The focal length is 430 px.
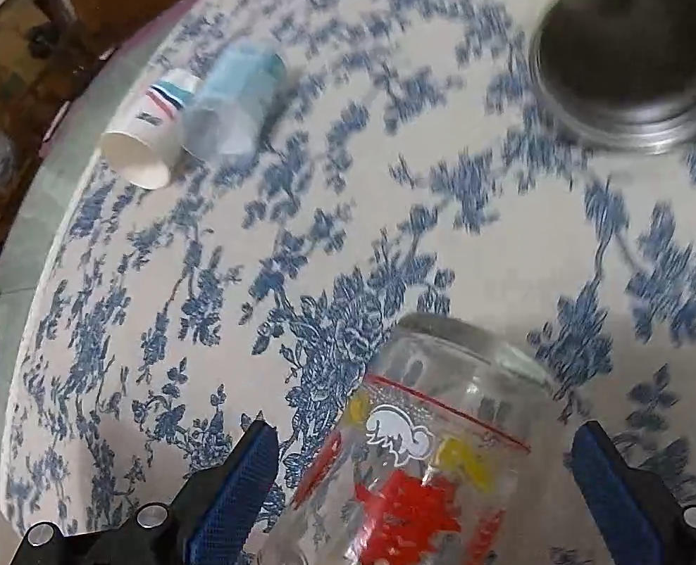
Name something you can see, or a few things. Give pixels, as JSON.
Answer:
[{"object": "printed glass cup", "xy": [402, 510]}]

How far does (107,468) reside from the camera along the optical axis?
23.2cm

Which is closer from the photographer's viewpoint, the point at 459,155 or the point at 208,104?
the point at 459,155

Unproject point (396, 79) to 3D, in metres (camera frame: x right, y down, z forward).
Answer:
(0.026, -0.127, 0.248)

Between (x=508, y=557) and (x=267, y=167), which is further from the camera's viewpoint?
(x=267, y=167)

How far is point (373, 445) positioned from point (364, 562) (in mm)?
30

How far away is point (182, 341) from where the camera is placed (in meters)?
0.24

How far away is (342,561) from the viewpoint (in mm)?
88

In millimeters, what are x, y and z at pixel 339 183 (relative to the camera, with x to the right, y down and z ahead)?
(-5, -52, 228)

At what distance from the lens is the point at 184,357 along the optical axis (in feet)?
0.76

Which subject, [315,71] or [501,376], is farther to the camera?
[315,71]

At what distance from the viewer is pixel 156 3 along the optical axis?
1.27m

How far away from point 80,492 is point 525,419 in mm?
300

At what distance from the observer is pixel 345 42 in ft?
0.98

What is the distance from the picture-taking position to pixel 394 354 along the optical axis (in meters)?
0.12

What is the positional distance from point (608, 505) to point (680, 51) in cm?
19.2

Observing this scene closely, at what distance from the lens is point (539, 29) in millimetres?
124

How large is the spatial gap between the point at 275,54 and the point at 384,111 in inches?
3.95
